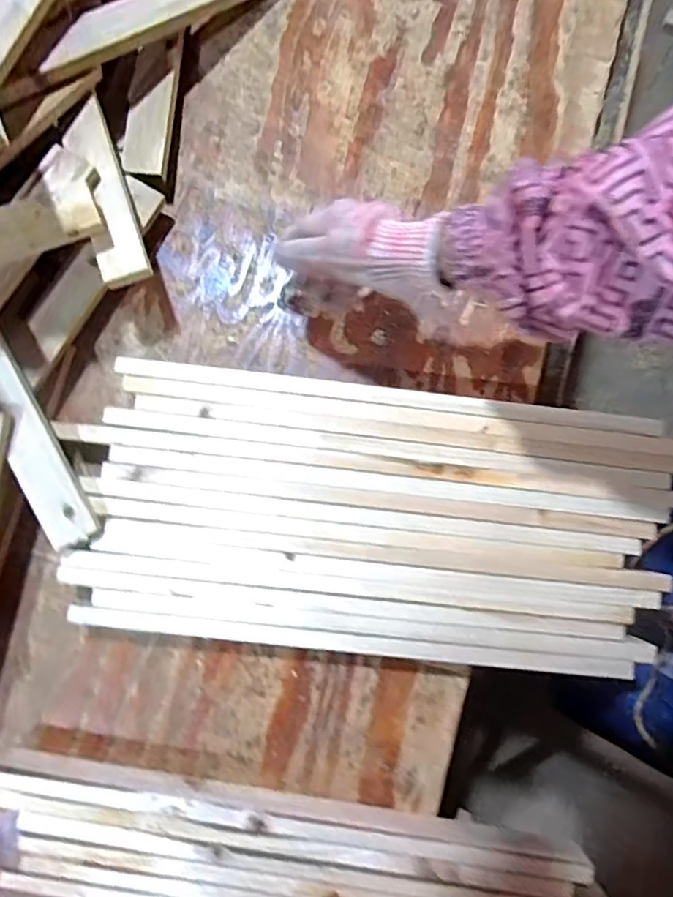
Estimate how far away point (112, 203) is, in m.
0.499
